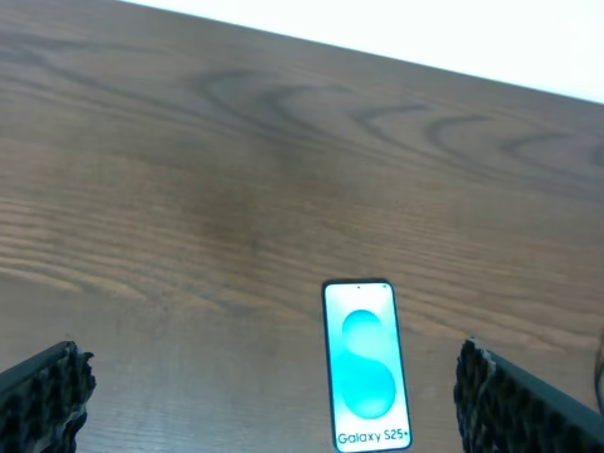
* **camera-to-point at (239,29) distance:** 503 millimeters.
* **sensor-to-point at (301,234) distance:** 437 millimeters.
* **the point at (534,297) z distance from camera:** 476 millimeters.
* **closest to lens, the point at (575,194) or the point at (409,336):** The point at (409,336).
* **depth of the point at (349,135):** 489 millimeters.
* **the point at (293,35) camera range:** 517 millimeters.
